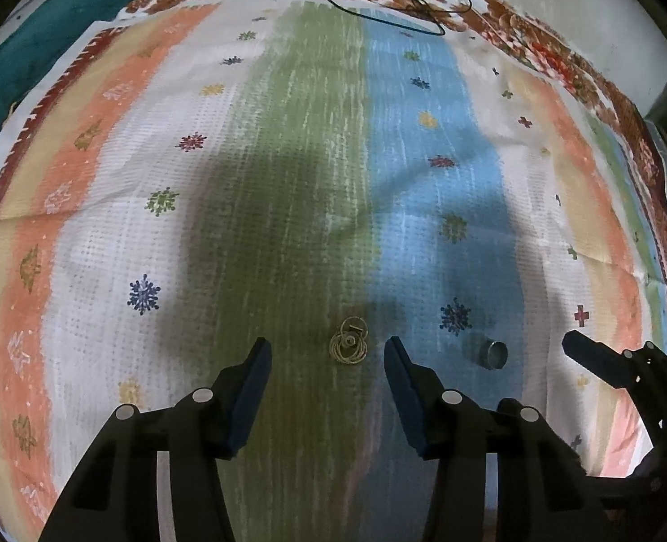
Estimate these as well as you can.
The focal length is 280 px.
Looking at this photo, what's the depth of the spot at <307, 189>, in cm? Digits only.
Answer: 16.6
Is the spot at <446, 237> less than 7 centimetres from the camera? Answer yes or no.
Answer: no
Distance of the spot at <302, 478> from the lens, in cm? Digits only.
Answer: 11.3
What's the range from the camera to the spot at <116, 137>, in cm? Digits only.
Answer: 15.9
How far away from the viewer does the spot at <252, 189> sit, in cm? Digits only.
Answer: 16.0
